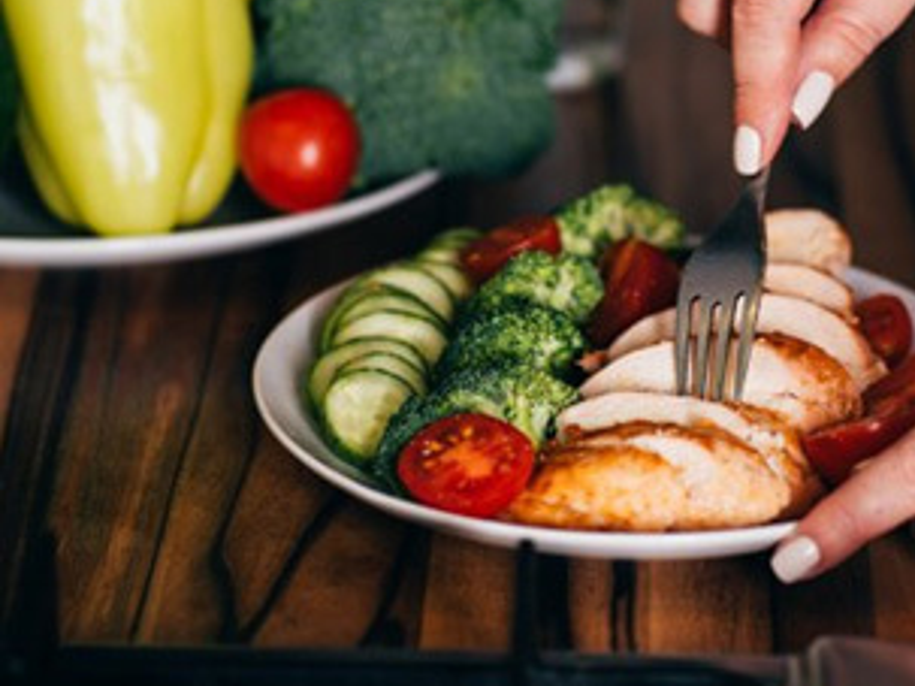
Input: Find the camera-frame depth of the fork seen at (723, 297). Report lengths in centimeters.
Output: roughly 103.7 centimeters
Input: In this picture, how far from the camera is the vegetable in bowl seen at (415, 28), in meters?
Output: roughly 1.256 meters
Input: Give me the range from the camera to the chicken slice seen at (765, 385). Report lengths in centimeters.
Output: roughly 101.7 centimeters
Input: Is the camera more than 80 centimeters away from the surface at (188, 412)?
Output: yes
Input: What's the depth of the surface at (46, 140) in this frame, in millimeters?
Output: roughly 1180 millimeters
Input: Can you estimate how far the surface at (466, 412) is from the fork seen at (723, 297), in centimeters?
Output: roughly 8.8 centimeters
